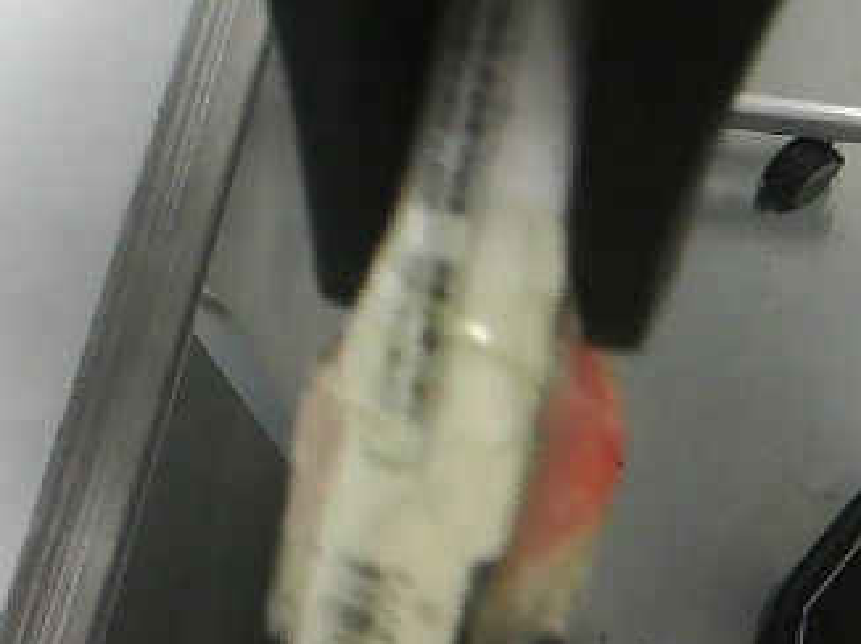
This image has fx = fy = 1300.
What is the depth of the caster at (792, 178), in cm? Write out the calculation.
True size ≈ 7.8 cm
Edge pixels: (760, 211), (827, 143)
Size in the image = sqrt((827 - 760)^2 + (211 - 143)^2) = 95 px
Distance = focal length * true size / size in the image = 1300 * 7.8 / 95 = 106.7 cm
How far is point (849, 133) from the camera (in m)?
1.08
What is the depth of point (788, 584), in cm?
100.6
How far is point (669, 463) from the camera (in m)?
1.09
